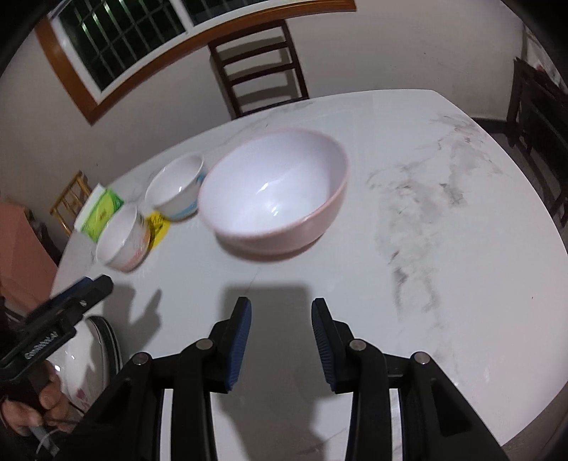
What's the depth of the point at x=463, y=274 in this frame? 6.5 inches
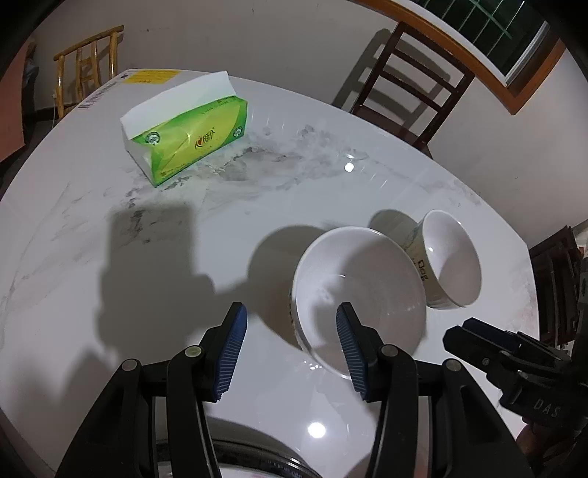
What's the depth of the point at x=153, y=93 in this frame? 10.9 inches
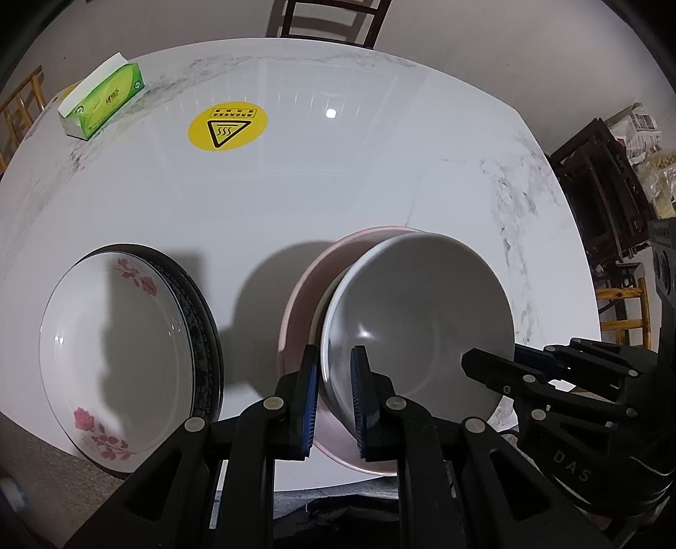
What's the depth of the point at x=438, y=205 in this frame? 11.0 inches
